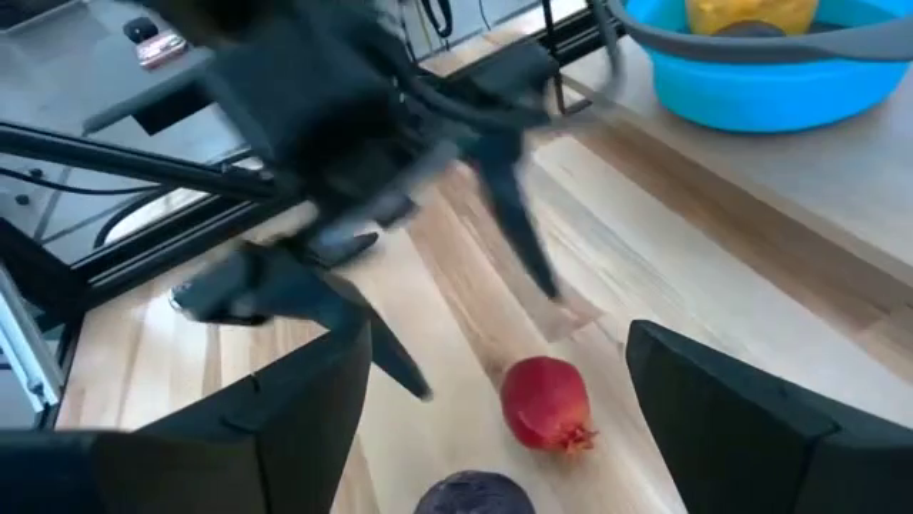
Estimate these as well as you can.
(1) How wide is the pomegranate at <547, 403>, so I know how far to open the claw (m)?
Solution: About 0.042 meters
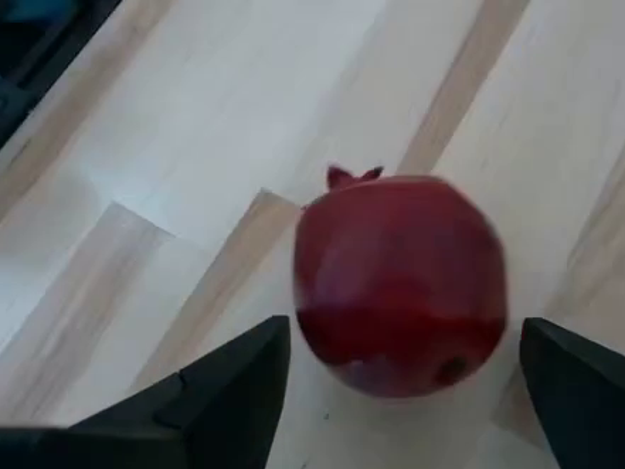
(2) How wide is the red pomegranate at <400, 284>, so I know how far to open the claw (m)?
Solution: About 0.046 meters
